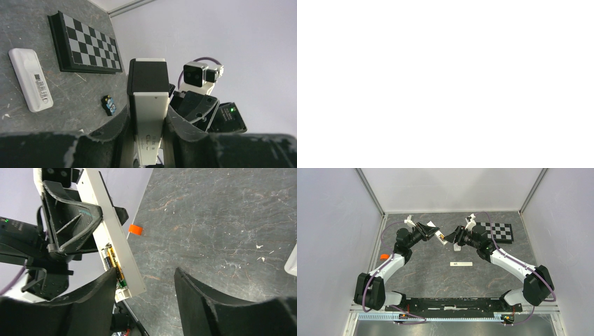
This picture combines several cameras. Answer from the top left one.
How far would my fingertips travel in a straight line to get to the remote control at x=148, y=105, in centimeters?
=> 6.0cm in a straight line.
